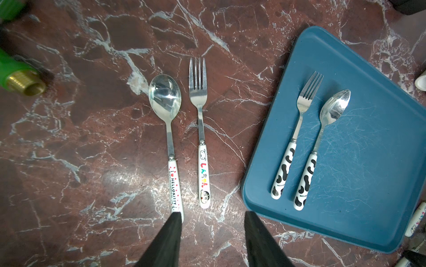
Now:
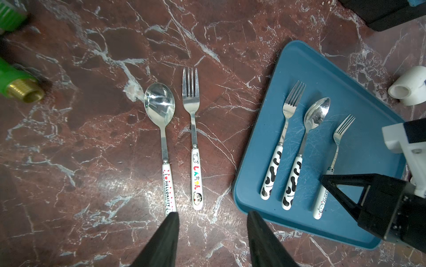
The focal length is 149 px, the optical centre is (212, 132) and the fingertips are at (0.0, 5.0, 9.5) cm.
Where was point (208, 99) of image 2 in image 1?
[216, 92]
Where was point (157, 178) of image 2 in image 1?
[163, 175]
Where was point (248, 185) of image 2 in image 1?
[258, 183]
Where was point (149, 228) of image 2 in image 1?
[155, 226]
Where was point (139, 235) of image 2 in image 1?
[145, 232]
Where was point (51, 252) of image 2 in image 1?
[58, 247]
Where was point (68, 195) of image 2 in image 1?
[74, 190]
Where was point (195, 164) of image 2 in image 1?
[202, 161]
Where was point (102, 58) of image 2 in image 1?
[104, 48]
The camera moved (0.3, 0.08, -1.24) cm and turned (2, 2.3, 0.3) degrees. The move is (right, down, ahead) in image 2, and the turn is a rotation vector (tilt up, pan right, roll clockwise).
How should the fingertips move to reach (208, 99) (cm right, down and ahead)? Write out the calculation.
Match in image 1: (216, 92)
Lens distortion: small
Without the rotation = (216, 92) rotated by (-2, -2.3, -0.3) degrees = (210, 98)
Disparity in x = 210 - 208 = 2 px, too small to triangulate
Estimated depth ≈ 21.5 cm
Right of the camera ≈ -0.6 cm
Down from the camera ≈ -4.4 cm
Offset = (right, down, depth) - fingertips = (-0.6, -4.4, 21.5) - (0.0, 5.0, 9.5) = (-0.6, -9.4, 12.0) cm
Would closing now pinch that exact spot? no
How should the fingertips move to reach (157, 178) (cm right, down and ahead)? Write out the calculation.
Match in image 1: (163, 175)
Lens distortion: small
Without the rotation = (163, 175) rotated by (-2, -2.3, -0.3) degrees = (156, 182)
Disparity in y = 182 - 178 = 4 px, too small to triangulate
Estimated depth ≈ 20.2 cm
Right of the camera ≈ -7.5 cm
Down from the camera ≈ 5.8 cm
Offset = (right, down, depth) - fingertips = (-7.5, 5.8, 20.2) - (0.0, 5.0, 9.5) = (-7.5, 0.8, 10.7) cm
Would closing now pinch that exact spot? no
